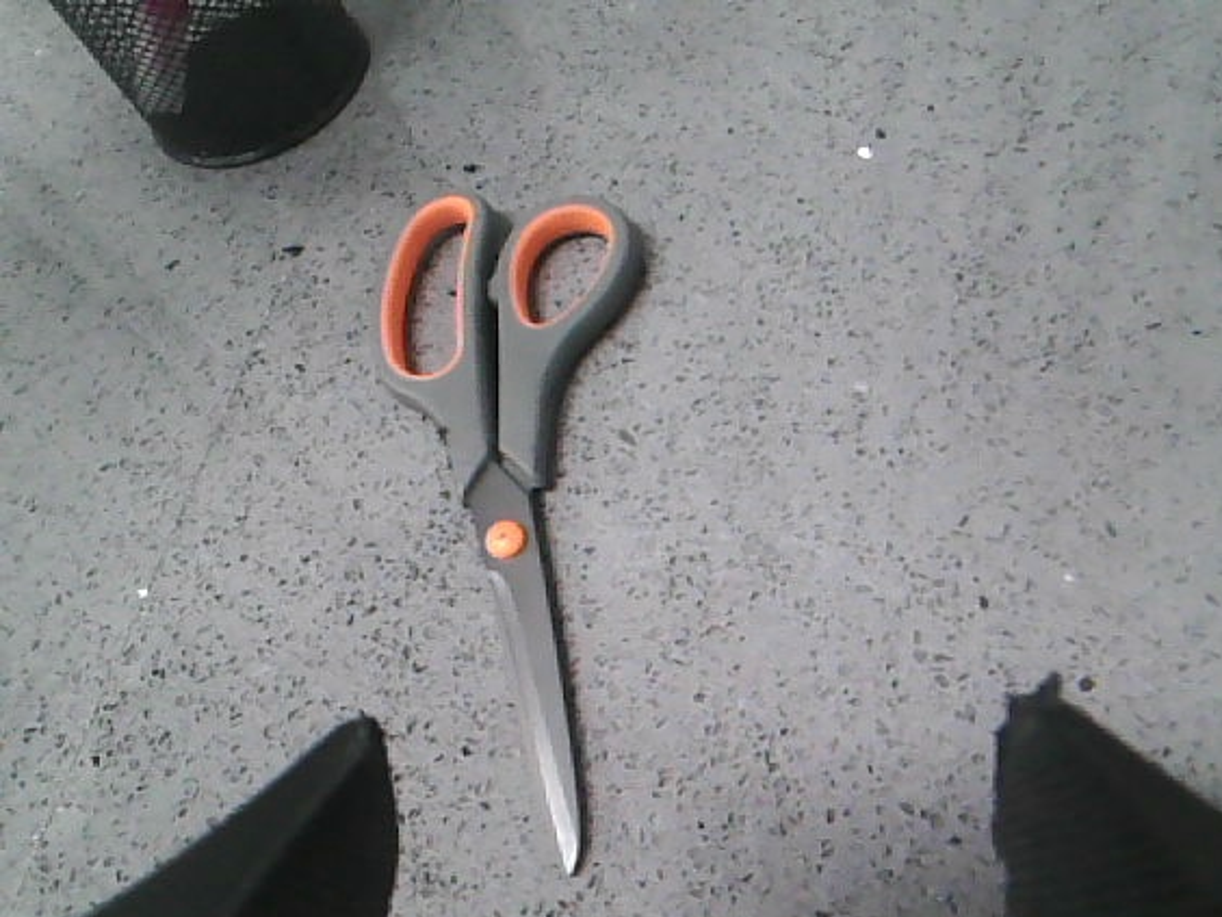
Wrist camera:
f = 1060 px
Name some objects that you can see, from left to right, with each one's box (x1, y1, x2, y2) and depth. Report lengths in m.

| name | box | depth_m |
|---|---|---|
| black mesh pen holder | [50, 0, 368, 167] | 0.356 |
| gray orange scissors | [381, 195, 644, 874] | 0.286 |

